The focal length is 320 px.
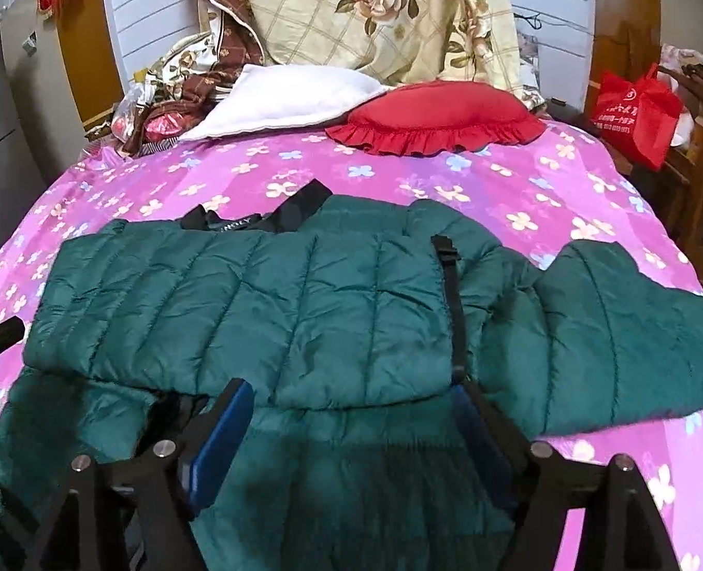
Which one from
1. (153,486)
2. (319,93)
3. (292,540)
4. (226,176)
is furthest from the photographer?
(319,93)

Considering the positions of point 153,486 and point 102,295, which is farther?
point 102,295

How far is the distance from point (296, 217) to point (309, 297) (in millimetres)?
111

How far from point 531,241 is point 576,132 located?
18.33 inches

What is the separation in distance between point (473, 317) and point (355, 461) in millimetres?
110

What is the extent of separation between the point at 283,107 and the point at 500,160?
16.19 inches

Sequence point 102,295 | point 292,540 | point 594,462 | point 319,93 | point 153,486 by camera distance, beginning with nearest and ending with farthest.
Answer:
point 153,486 → point 292,540 → point 594,462 → point 102,295 → point 319,93

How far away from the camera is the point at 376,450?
149 mm

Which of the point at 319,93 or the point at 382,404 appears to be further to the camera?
the point at 319,93

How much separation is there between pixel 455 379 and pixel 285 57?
983 millimetres

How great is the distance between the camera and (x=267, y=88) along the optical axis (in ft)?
1.896

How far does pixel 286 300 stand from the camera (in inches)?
8.24

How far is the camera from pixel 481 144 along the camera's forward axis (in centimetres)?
45.8

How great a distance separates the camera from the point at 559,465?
5.9 cm

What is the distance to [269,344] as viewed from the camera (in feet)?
0.596

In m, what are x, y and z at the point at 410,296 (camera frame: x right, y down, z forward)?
(0.036, 0.007, 0.195)

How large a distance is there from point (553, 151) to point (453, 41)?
47.0 cm

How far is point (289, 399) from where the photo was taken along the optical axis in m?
0.161

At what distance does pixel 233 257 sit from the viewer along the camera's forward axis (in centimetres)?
23.0

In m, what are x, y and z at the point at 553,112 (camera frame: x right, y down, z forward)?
(0.634, -0.555, 0.741)

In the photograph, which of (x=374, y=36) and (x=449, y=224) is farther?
(x=374, y=36)

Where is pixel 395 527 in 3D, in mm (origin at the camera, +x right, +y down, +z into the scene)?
(21, 115, 118)

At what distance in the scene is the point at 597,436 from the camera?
153 mm
